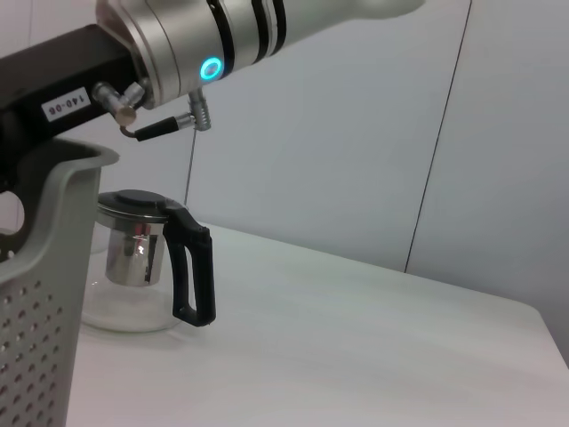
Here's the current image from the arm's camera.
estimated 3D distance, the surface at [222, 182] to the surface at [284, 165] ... 11.4 centimetres
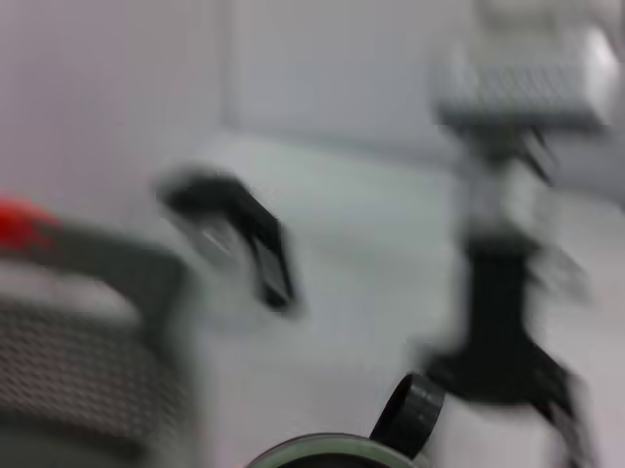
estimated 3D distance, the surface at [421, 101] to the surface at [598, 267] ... 33.7 centimetres
